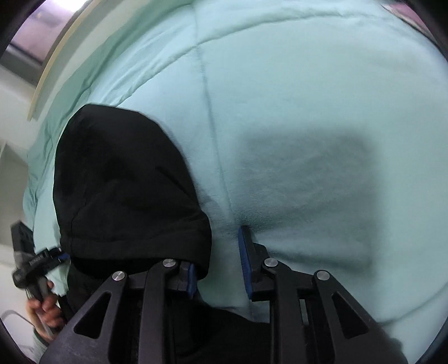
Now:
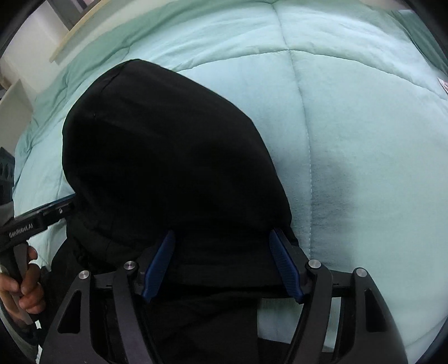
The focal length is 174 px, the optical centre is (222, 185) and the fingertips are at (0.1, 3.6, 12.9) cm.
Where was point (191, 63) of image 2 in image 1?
[131, 90]
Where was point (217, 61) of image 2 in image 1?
[147, 82]
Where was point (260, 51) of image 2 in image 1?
[175, 58]
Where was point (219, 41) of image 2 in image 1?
[149, 60]
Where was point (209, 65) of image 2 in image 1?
[141, 87]
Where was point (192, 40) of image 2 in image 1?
[130, 68]
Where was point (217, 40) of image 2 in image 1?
[147, 61]
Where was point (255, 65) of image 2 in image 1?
[171, 72]
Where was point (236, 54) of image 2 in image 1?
[159, 69]
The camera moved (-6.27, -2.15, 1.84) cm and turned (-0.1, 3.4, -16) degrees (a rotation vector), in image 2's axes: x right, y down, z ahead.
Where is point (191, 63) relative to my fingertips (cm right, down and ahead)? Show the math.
Same point in image 1: (131, 90)
Lens distortion: too large to triangulate
Estimated depth ≈ 17.2 cm
Right of the camera ≈ -3.8 cm
Down from the camera ≈ -15.0 cm
From the fingertips = (right, down, depth) - fingertips = (-3.8, -15.0, 17.2) - (0.1, 3.6, 12.9) = (-3.9, -18.6, 4.3) cm
Would the fingertips close on that exact spot? no
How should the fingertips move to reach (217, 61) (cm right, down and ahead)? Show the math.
Same point in image 1: (147, 82)
Lens distortion: too large to triangulate
Estimated depth ≈ 15.8 cm
Right of the camera ≈ -0.6 cm
Down from the camera ≈ -13.8 cm
From the fingertips = (right, down, depth) - fingertips = (-0.6, -13.8, 15.8) - (0.1, 3.6, 12.9) = (-0.7, -17.4, 2.9) cm
Would the fingertips close on that exact spot? no
